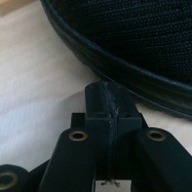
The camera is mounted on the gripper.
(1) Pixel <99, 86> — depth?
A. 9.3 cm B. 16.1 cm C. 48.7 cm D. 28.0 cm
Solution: A
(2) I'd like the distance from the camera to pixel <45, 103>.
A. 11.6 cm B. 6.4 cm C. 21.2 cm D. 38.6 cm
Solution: A
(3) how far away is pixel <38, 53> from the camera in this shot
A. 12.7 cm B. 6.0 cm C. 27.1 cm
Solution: A
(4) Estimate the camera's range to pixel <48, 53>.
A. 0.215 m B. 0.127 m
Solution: B
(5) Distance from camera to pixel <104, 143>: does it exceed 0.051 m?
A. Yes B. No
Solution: A
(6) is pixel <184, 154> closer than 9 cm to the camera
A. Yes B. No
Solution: A
